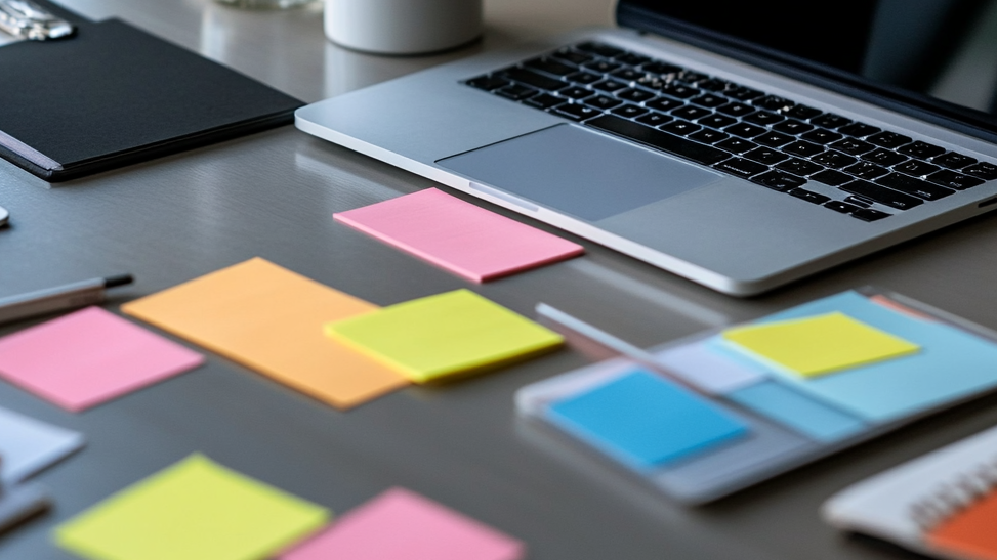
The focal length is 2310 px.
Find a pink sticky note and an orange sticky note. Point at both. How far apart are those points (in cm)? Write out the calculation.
Pink sticky note: at (458, 234), depth ≈ 99.7 cm
Orange sticky note: at (273, 328), depth ≈ 92.1 cm
Offset across the image ≈ 8.4 cm
Depth offset = 99.7 - 92.1 = 7.6 cm
Straight-line distance = √(offset across the image² + depth offset²) = √(8.4² + 7.6²) = 11.3 cm
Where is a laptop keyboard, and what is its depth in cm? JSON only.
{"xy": [742, 132], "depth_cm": 107.3}
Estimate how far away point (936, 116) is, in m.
1.08
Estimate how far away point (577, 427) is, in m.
0.85
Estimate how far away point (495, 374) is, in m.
0.89
